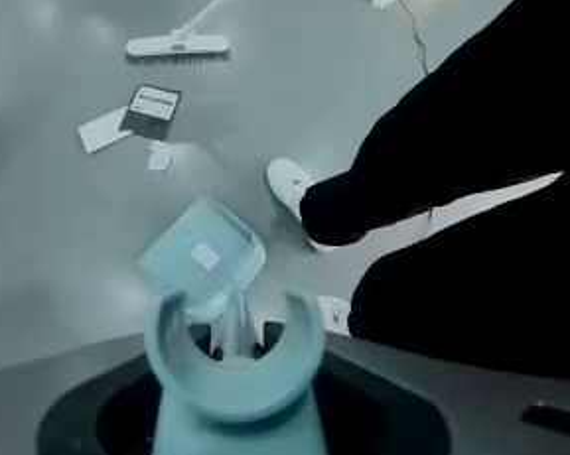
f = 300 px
**how far is the point at <70, 129> from the point at <294, 268> in real life
Roughly is fine.**
~0.81 meters

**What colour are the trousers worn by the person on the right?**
Black

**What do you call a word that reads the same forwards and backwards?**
A palindrome

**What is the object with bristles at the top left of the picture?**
A broom or brush head

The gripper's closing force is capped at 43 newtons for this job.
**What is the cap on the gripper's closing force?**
43 newtons

**distance camera the point at <302, 34>
Roughly is fine.**
~0.95 meters

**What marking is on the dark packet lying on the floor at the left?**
A pale label with dark lettering

**How distant is the point at <436, 38> from the dustpan at pixel <200, 257>? Roughly is fine.**
~1.28 meters

